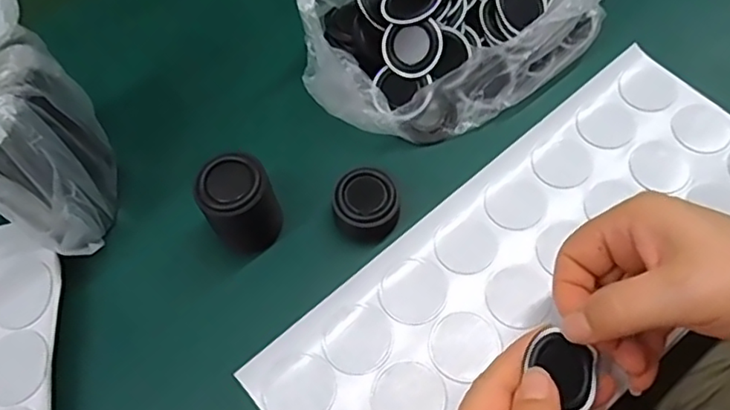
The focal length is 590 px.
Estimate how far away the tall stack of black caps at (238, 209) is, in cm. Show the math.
Opposite edges: (215, 156), (262, 251)
Actual span ≈ 6.0 cm
Span in the image = √((262 − 215)² + (251 − 156)²) = 106 px
Distance from the camera = focal length × actual span / span in the image = 590 × 6.0 / 106 = 33.4 cm
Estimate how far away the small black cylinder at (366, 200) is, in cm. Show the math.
Opposite edges: (365, 167), (365, 242)
Actual span ≈ 4.4 cm
Span in the image = 242 − 167 = 75 px
Distance from the camera = focal length × actual span / span in the image = 590 × 4.4 / 75 = 34.6 cm
